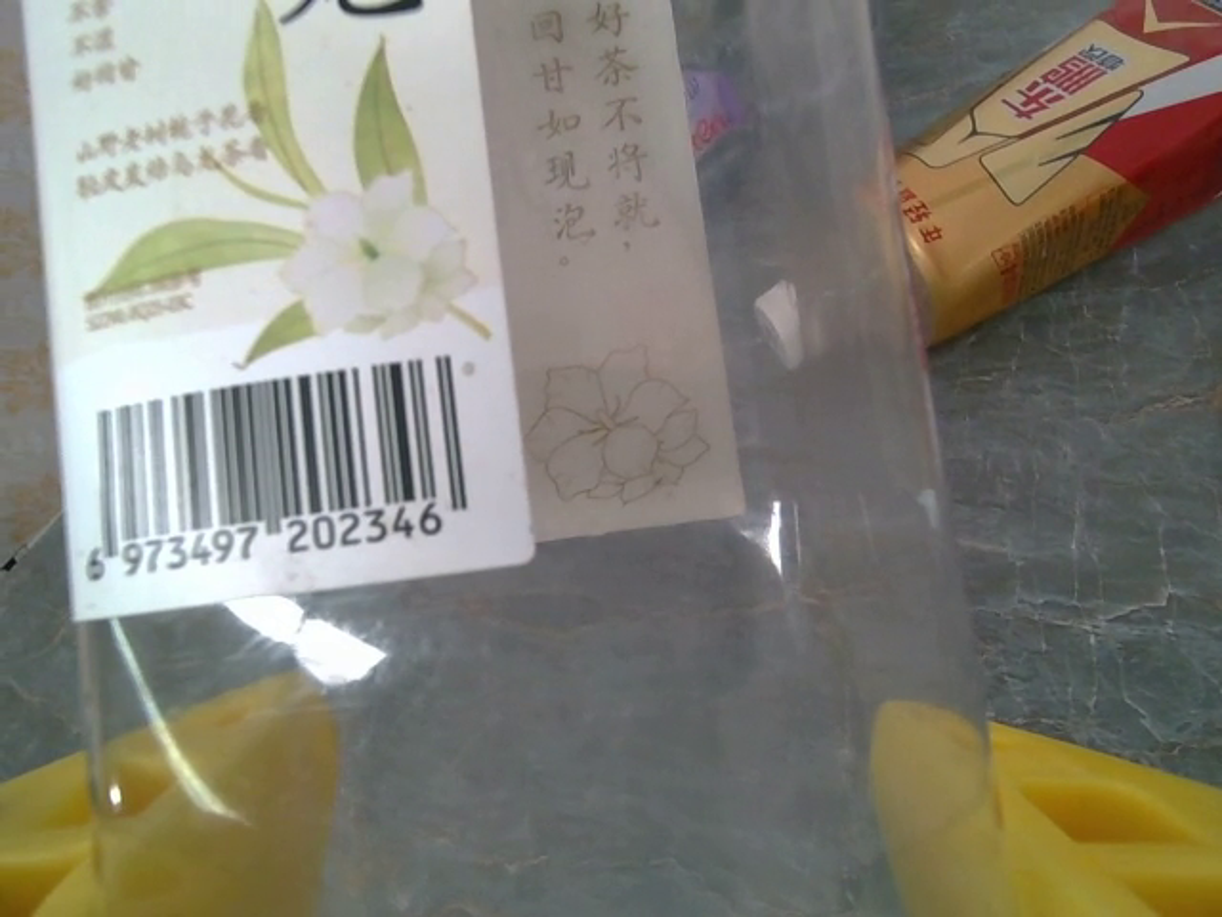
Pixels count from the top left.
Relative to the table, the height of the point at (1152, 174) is 41 mm.
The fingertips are 144 mm off the table.
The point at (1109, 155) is 54 mm above the table.
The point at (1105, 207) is 38 mm above the table.
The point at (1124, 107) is 61 mm above the table.
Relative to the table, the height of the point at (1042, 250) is 36 mm.
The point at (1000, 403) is 0 mm above the table.
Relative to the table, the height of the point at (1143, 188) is 37 mm.
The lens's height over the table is 232 mm.
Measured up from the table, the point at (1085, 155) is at 56 mm.
